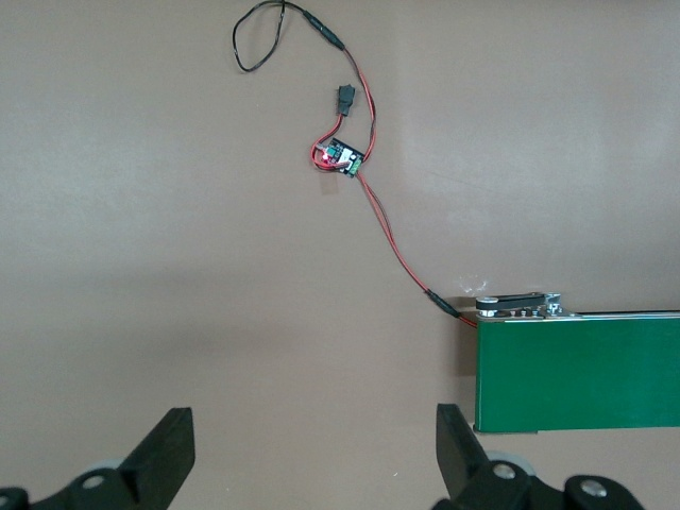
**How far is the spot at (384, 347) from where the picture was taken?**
59.0 cm

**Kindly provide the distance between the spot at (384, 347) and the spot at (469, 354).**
12.4 cm

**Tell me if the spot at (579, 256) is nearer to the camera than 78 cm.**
yes

